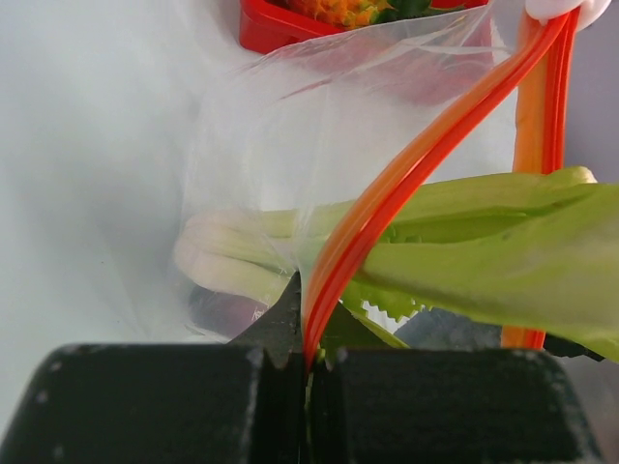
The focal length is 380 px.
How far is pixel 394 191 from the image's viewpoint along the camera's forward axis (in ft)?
0.321

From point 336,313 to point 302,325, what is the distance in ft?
0.038

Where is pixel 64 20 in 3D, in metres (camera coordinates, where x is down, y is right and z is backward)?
(-0.162, -0.195, -0.300)

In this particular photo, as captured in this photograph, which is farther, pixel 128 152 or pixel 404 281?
pixel 128 152

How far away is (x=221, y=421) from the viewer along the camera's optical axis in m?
0.031

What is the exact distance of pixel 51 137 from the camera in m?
0.284

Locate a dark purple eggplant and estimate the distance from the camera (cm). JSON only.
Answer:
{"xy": [218, 311], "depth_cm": 32.2}

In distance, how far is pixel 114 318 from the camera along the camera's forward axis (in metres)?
0.287

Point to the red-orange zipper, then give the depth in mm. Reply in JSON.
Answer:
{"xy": [416, 174], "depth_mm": 98}

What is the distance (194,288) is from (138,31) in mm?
226

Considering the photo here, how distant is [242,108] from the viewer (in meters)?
0.367

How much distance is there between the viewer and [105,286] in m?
0.288

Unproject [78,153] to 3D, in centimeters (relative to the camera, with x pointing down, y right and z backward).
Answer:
(-5.7, -18.0, -29.2)

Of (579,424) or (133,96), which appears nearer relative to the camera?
(579,424)

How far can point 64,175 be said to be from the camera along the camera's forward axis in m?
0.285

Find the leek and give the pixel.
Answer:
(484, 242)

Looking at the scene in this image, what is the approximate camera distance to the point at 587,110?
1.864ft

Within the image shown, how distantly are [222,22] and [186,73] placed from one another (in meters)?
0.070

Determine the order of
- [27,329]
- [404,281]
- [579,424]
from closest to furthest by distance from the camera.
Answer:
[579,424] < [404,281] < [27,329]

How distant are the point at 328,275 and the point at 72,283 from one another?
0.254 metres
